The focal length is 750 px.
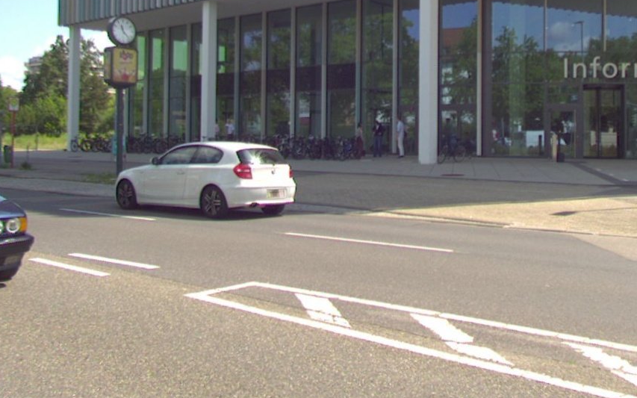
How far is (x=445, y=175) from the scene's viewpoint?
24.9 metres

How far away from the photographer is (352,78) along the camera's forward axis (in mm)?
38091

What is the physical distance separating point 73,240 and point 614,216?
31.5 ft

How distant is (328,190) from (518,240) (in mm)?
3933

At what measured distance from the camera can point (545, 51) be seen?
31.3m

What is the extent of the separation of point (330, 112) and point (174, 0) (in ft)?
34.3

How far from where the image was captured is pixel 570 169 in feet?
87.2

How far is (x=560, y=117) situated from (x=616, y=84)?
8.99 ft

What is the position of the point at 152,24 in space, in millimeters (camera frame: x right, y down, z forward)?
(-10176, -10510, 45798)

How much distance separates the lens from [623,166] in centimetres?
2804

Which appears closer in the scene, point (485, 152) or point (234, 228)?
point (234, 228)

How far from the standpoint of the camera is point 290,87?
40.4 meters

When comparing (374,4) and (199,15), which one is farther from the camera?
(199,15)

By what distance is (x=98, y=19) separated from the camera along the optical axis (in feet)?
150

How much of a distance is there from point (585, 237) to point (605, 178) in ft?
39.5

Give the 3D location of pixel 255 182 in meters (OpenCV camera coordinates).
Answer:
(-1.09, -0.29, 13.13)

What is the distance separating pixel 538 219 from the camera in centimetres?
1373

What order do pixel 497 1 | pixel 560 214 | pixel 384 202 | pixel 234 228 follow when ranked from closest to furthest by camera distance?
pixel 234 228 → pixel 560 214 → pixel 384 202 → pixel 497 1

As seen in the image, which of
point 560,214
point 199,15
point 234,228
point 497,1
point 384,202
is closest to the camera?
point 234,228

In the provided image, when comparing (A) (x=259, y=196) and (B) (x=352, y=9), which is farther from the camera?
(B) (x=352, y=9)

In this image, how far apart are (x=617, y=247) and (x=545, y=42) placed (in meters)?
22.9

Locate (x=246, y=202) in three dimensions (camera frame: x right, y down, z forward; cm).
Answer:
(-123, 5, 1326)

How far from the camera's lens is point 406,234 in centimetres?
1187
